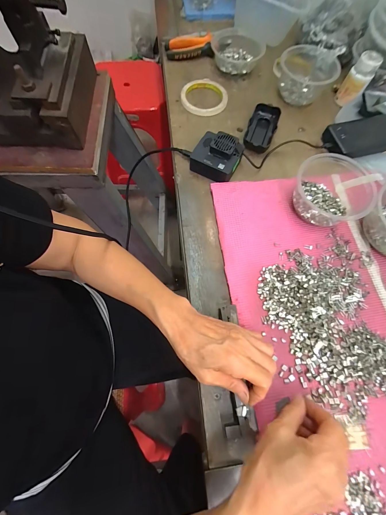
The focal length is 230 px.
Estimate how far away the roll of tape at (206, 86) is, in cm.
48.8
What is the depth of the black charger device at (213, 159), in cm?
41.1
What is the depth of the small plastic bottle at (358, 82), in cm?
46.6
